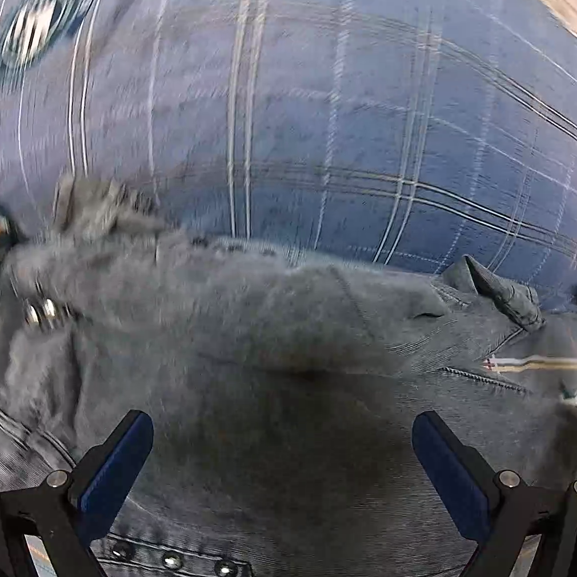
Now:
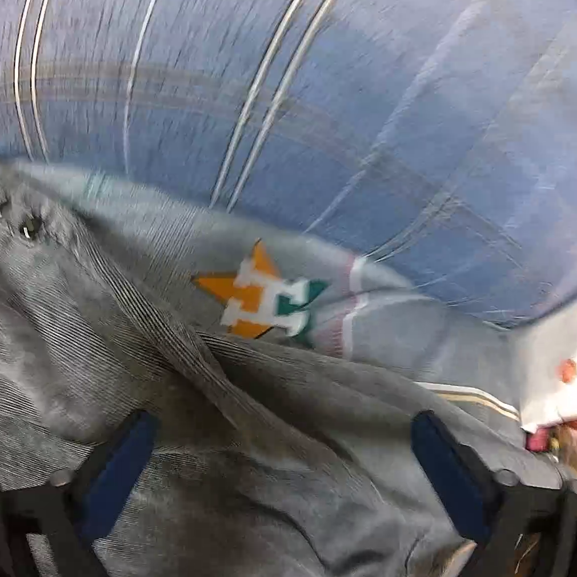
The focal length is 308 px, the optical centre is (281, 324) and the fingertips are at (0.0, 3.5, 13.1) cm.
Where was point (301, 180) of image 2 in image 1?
[431, 233]
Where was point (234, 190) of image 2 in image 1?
[391, 249]
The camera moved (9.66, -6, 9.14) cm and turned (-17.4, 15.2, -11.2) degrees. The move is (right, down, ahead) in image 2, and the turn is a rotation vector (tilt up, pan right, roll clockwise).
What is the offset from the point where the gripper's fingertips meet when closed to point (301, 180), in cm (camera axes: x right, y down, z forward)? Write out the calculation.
Match in image 1: (431, 233)
Lens distortion: too large to triangulate
Depth by eye: about 20.2 cm
Right of the camera: about 1.4 cm
Down from the camera: about -10.3 cm
Offset = (right, down, depth) - fingertips = (1.4, -10.3, 20.2) - (0.0, 3.5, 13.1) = (1.4, -13.8, 7.1) cm
Between the fingers? no
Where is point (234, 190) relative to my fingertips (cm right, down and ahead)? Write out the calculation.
Match in image 1: (391, 249)
Lens distortion: too large to triangulate
Depth by eye: about 21.0 cm
Right of the camera: about -3.4 cm
Down from the camera: about -9.9 cm
Offset = (right, down, depth) - fingertips = (-3.4, -9.9, 21.0) - (0.0, 3.5, 13.1) = (-3.4, -13.4, 7.9) cm
Between the fingers? no
